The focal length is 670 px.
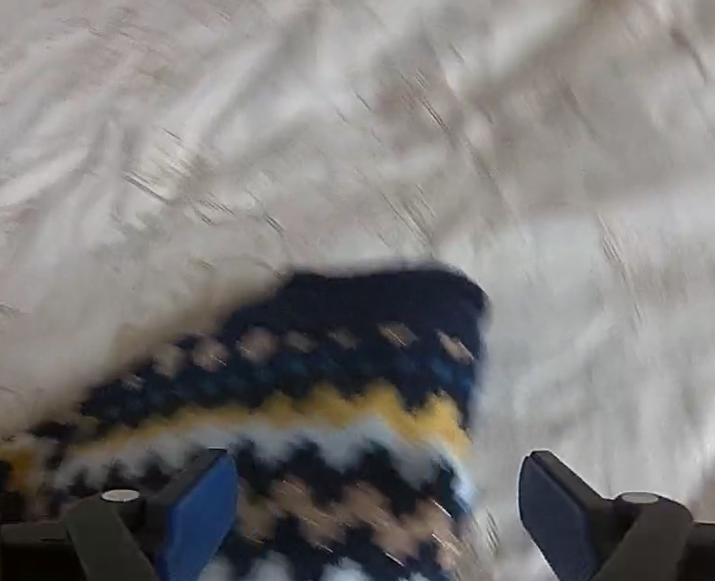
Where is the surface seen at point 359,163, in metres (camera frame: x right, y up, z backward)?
(0.001, 0.060, -0.316)

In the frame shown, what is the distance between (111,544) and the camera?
0.079m

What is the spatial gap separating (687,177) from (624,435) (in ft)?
0.365

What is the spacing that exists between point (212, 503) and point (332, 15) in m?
0.360

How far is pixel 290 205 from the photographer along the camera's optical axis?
0.314 metres

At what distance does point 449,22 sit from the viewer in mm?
364

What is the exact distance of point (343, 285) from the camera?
9.40 inches

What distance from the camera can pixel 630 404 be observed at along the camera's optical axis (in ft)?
0.662

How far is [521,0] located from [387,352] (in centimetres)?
24.9

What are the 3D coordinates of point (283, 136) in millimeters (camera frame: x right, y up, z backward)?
(-39, 81, -350)

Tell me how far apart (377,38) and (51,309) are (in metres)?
0.237

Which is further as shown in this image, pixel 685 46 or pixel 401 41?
pixel 401 41

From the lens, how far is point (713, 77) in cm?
26.5

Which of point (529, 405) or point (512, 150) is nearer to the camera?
point (529, 405)

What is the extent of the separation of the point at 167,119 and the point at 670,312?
312mm

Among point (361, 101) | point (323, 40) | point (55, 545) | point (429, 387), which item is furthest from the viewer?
point (323, 40)

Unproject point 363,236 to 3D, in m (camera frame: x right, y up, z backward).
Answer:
(0.002, 0.023, -0.285)

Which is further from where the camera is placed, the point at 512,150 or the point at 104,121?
the point at 104,121

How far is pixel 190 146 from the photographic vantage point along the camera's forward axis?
37.3cm

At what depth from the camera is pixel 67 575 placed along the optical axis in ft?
0.278

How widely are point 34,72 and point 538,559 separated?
562mm

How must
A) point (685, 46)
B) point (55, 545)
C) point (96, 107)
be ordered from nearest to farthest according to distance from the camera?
point (55, 545), point (685, 46), point (96, 107)

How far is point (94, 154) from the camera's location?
0.408 m
